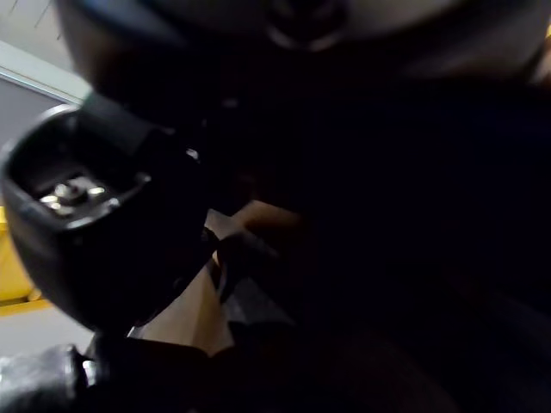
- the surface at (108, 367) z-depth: 0.053 m.
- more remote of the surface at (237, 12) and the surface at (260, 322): The surface at (260, 322).
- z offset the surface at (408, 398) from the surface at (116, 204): 0.024 m.
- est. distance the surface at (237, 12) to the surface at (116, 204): 0.038 m.
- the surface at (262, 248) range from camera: 0.071 m.
